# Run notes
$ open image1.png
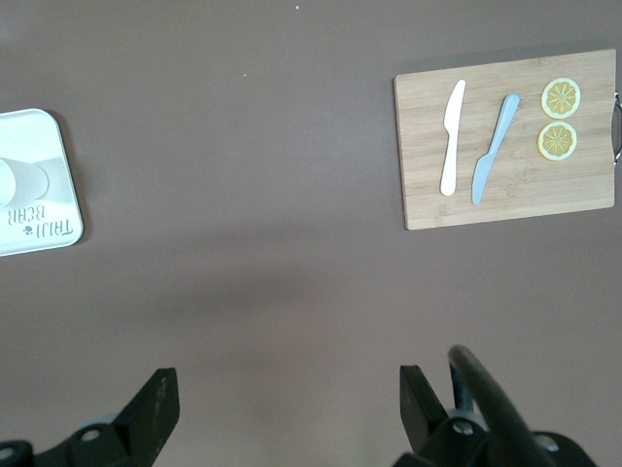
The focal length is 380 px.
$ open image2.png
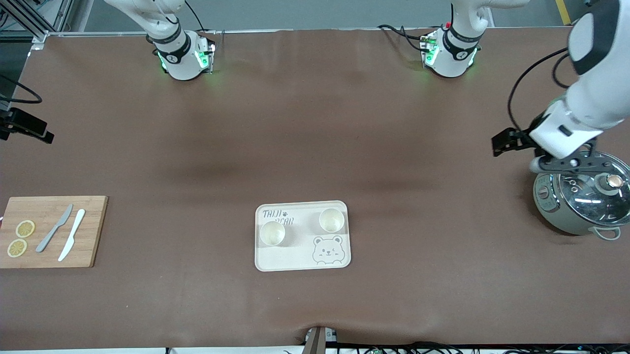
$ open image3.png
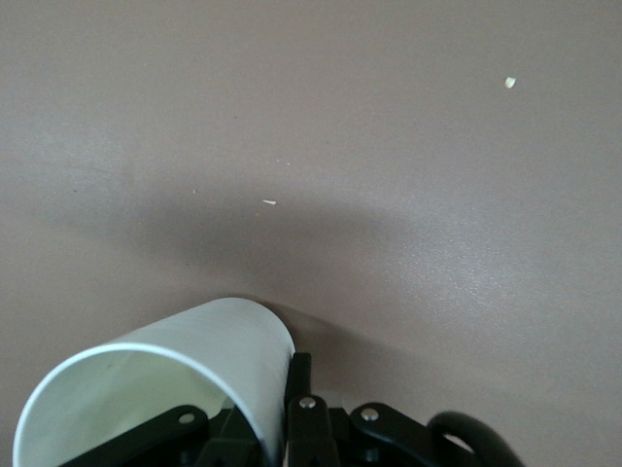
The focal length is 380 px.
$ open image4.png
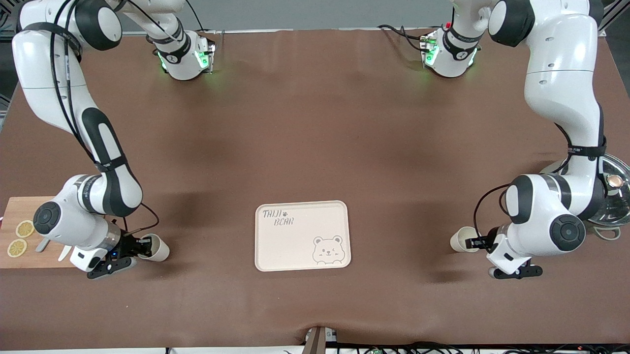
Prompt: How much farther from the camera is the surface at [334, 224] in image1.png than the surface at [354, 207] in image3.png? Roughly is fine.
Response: 44cm

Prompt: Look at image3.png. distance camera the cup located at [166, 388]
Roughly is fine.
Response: 16cm

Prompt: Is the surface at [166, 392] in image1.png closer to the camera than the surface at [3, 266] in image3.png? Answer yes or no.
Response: yes

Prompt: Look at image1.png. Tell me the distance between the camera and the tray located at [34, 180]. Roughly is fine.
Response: 57cm

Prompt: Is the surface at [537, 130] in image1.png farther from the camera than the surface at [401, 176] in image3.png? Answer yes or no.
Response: yes

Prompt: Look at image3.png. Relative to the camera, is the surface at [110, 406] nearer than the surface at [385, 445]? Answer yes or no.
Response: no

